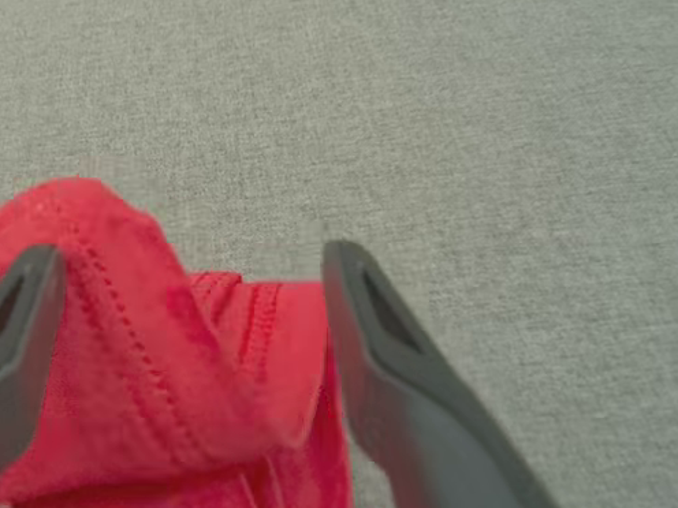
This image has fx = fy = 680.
point (588, 100) vs point (606, 322) nearer camera = Point (606, 322).
measured depth of point (516, 391) = 16.8 cm.
point (398, 176) depth from viewpoint = 20.5 cm.
